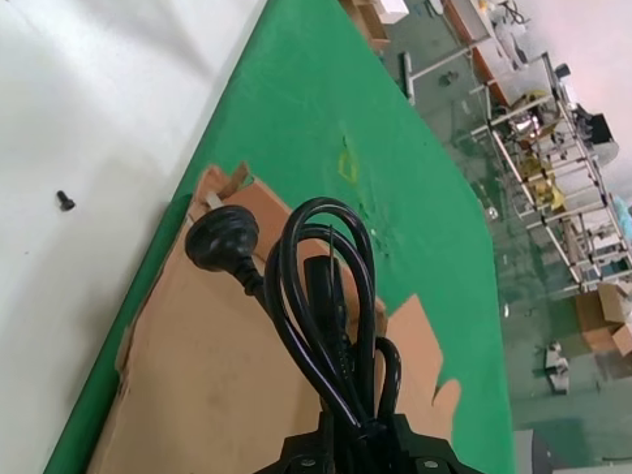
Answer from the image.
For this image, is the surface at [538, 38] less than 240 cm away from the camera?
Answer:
No
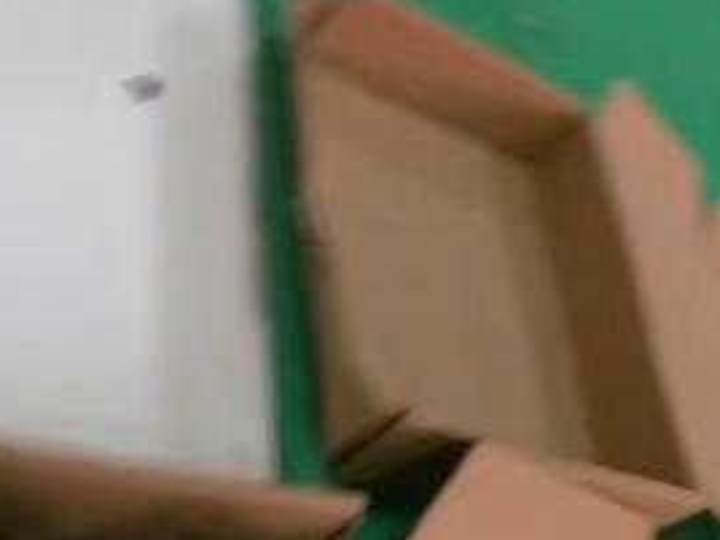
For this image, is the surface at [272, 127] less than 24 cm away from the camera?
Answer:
No
